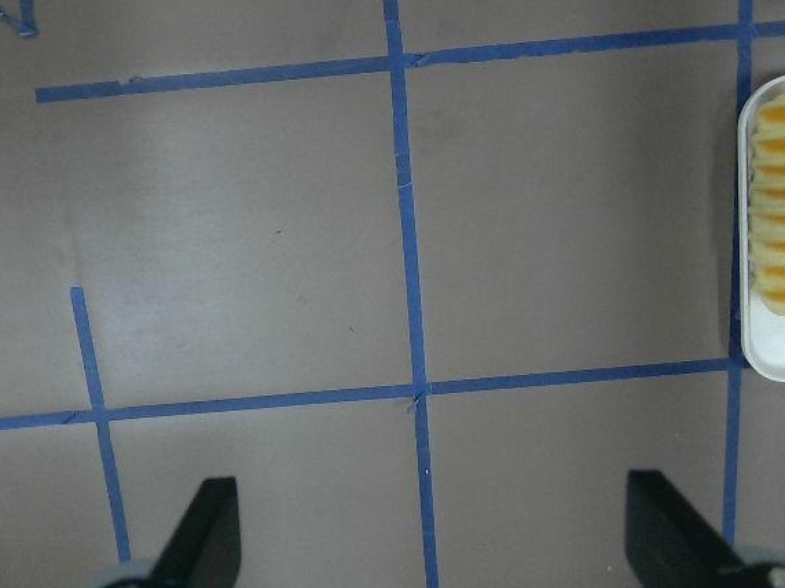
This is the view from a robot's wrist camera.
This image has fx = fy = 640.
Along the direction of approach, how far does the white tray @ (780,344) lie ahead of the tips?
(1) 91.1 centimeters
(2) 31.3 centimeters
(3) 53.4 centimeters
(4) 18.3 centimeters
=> (2) 31.3 centimeters
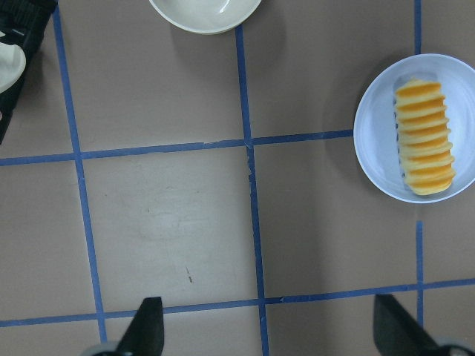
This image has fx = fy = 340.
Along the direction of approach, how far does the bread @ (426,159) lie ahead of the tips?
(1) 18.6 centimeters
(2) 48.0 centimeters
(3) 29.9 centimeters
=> (3) 29.9 centimeters
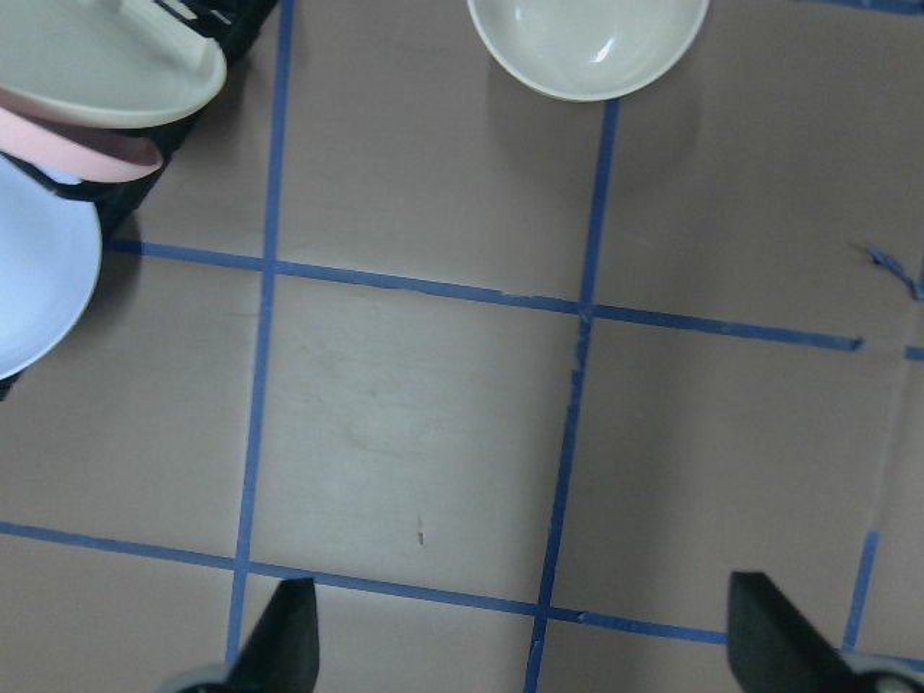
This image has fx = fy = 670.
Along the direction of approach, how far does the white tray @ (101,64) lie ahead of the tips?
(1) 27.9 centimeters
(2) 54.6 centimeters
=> (1) 27.9 centimeters
